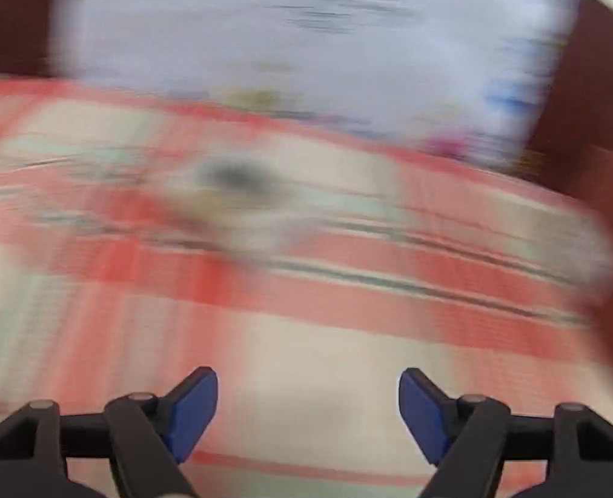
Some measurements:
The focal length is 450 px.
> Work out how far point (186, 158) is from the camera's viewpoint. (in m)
That's 0.315m.
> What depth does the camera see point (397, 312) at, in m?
That's 0.250m.
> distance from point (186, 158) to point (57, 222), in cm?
roughly 11.1cm
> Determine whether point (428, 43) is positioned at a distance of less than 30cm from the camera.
No
